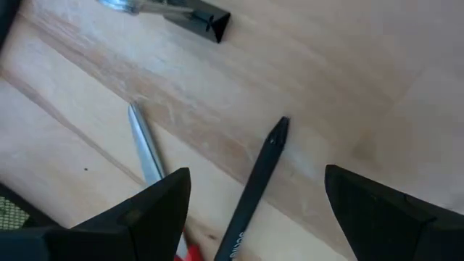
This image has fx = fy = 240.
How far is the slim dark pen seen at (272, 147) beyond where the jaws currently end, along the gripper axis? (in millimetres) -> That'd be 6 mm.
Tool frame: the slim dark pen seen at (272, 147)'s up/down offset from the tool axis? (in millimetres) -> Approximately 11 mm up.
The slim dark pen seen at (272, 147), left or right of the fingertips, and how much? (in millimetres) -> Just about 8 mm to the right.
